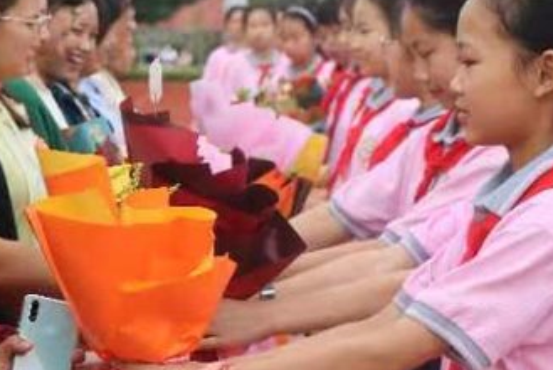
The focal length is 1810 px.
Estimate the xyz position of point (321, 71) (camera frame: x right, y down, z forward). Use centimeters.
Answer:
(27, -67, 1077)

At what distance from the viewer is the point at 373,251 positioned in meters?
3.52

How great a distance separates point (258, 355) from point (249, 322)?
15.8 inches

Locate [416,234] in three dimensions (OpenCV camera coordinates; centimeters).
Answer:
(27, 10, 355)

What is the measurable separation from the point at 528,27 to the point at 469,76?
116 millimetres

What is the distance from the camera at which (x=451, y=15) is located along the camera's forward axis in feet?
12.7

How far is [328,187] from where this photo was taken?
22.3 feet

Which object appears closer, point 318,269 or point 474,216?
point 474,216

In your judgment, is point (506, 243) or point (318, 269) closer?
point (506, 243)

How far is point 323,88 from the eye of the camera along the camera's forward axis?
10365 mm

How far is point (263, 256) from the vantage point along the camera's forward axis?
3.08 metres

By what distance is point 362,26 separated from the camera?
542 centimetres

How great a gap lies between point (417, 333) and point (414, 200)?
1.47 metres

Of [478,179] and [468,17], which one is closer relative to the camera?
[468,17]

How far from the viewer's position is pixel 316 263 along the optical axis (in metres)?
3.67

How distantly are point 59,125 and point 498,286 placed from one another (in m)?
1.99

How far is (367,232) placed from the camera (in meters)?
4.25

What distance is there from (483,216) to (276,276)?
561 millimetres

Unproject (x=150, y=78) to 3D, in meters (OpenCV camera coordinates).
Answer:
(-0.25, -0.21, 3.64)

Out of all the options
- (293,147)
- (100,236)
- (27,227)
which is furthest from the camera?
(293,147)

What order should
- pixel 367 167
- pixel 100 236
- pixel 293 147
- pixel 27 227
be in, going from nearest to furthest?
pixel 100 236, pixel 27 227, pixel 367 167, pixel 293 147

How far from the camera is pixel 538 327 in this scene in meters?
2.62

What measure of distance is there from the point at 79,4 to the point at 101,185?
2.22 meters
